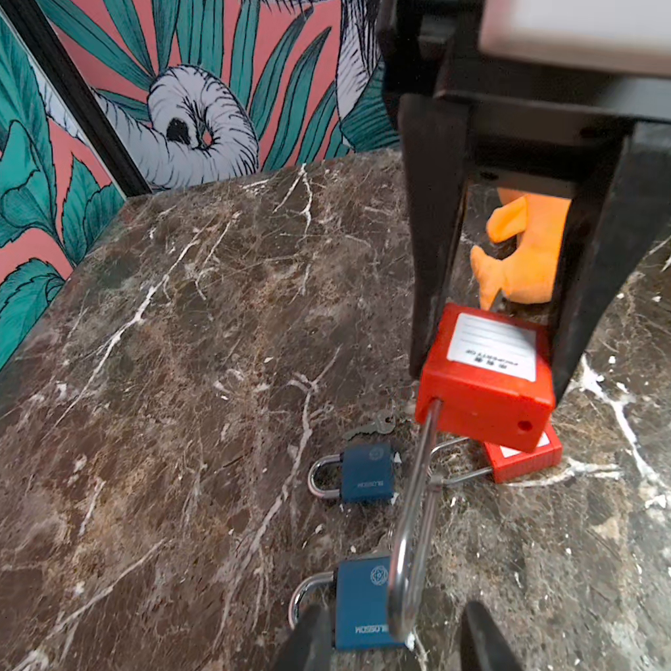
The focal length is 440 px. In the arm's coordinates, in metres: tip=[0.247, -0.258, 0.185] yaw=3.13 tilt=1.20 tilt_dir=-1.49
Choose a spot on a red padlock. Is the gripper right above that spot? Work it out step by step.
Red padlock: pixel (485, 371)
Spot straight below the gripper: (387, 628)
Gap right in the image ≈ 0.030 m
Gap up in the image ≈ 0.063 m
Image right, in the arm's axes = (cos(yaw), sin(yaw)) = (cos(3.13), sin(3.13)) = (-1.000, 0.012)
Image up, in the arm's axes = (-sin(yaw), cos(yaw)) = (-0.012, -1.000)
Move = gap right · image right + gap up · image up = 0.030 · (-1.000, 0.012) + 0.063 · (-0.012, -1.000) = (-0.031, -0.063) m
New position = tip + move = (0.247, -0.258) + (-0.031, -0.063) = (0.216, -0.321) m
Distance to move = √((-0.031)² + (-0.063)²) = 0.070 m
Lined up (within 0.02 m)? 0.070 ≥ 0.02, so no
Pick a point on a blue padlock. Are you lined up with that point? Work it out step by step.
Blue padlock: pixel (367, 483)
Spot straight below the gripper: (387, 628)
Gap right in the image ≈ -0.052 m
Gap up in the image ≈ 0.122 m
Image right, in the arm's axes = (cos(yaw), sin(yaw)) = (cos(3.13), sin(3.13)) = (-1.000, 0.012)
Image up, in the arm's axes = (-sin(yaw), cos(yaw)) = (-0.012, -1.000)
Move = gap right · image right + gap up · image up = -0.052 · (-1.000, 0.012) + 0.122 · (-0.012, -1.000) = (0.051, -0.123) m
New position = tip + move = (0.247, -0.258) + (0.051, -0.123) = (0.298, -0.381) m
Distance to move = √(0.051² + (-0.123)²) = 0.133 m
Lined up (within 0.02 m)? 0.133 ≥ 0.02, so no
